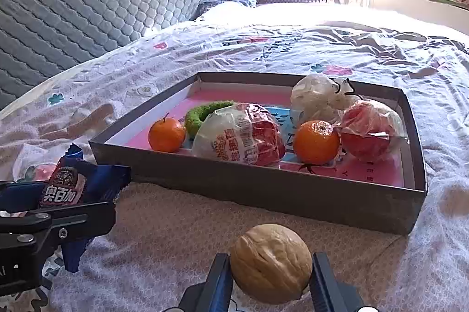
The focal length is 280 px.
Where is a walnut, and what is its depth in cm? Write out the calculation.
Position in the image: (272, 262)
Edges: (230, 268), (312, 260)
Apparent span = √((312 - 230)² + (268 - 260)²) = 82 px
Real span ≈ 3.1 cm
Depth = focal length × real span / apparent span = 280 × 3.1 / 82 = 10.6 cm
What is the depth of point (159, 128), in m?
0.256
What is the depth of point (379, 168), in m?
0.232
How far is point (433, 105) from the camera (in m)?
0.363
